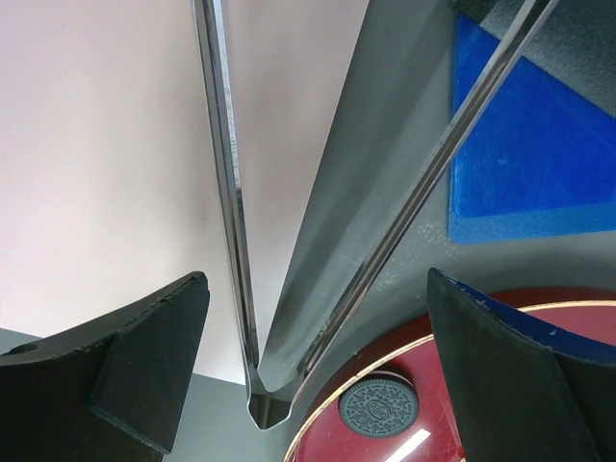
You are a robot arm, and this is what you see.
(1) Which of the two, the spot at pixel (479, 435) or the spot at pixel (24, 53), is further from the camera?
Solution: the spot at pixel (24, 53)
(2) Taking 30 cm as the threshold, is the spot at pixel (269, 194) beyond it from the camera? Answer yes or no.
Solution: no
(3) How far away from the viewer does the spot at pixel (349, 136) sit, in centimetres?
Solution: approximately 16.3 cm
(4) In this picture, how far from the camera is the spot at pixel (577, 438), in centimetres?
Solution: approximately 6.4 cm
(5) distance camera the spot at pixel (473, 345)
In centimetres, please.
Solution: approximately 10.5 cm
